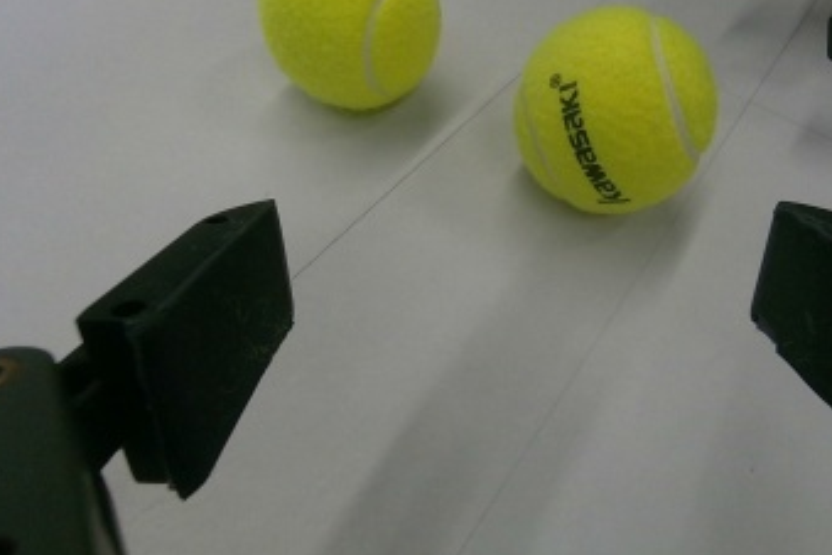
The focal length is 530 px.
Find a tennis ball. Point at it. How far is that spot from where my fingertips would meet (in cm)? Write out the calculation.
Where the fingertips would meet: at (512, 249), depth ≈ 10.8 cm
Tennis ball: at (617, 104), depth ≈ 15.3 cm
Forward = object depth − fingertip depth = 15.3 − 10.8 = 4.5 cm
Right of the fingertips ≈ 3.2 cm
Down from the fingertips ≈ -4.4 cm
Distance = √(forward² + right² + down²) = √(4.5² + 3.2² + (-4.4)²) = 7.1 cm
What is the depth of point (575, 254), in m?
0.19
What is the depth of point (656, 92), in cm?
15.4
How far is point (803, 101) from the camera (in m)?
0.25
